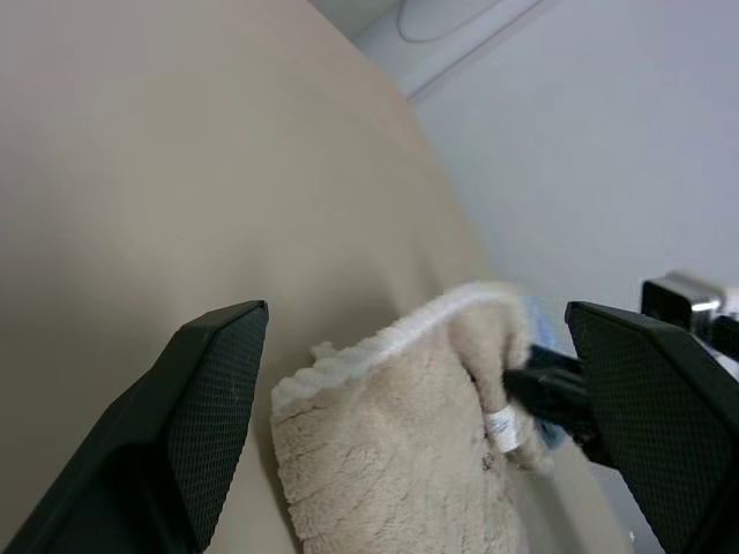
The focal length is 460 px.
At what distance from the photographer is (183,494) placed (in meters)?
0.06

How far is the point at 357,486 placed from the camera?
14.3 cm

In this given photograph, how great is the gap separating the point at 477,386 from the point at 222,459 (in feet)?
0.58

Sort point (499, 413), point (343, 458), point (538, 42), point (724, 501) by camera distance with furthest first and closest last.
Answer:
1. point (538, 42)
2. point (499, 413)
3. point (343, 458)
4. point (724, 501)

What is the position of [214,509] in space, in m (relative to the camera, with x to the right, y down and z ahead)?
(-0.025, 0.037, 0.072)

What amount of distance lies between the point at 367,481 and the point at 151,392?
0.328 ft

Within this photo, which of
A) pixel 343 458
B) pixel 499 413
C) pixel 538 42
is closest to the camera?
pixel 343 458

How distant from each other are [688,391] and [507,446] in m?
0.20

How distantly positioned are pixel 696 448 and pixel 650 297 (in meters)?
0.22

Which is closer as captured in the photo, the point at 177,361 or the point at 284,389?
the point at 177,361

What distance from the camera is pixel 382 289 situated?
31.5 centimetres

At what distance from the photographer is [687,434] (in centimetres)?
6.4

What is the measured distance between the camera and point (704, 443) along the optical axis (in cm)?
6.1

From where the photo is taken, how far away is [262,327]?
0.10 metres

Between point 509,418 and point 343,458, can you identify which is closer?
point 343,458

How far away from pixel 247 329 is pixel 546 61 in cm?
91.7

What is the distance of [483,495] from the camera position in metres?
0.20

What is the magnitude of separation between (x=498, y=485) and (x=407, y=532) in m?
0.08

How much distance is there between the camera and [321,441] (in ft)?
0.47

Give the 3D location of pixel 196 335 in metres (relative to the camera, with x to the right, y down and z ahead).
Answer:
(-0.028, 0.009, 0.074)

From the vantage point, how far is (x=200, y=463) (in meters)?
0.07

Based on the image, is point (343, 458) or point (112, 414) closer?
point (112, 414)

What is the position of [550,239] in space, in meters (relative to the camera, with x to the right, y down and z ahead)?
(0.327, -0.073, 0.819)
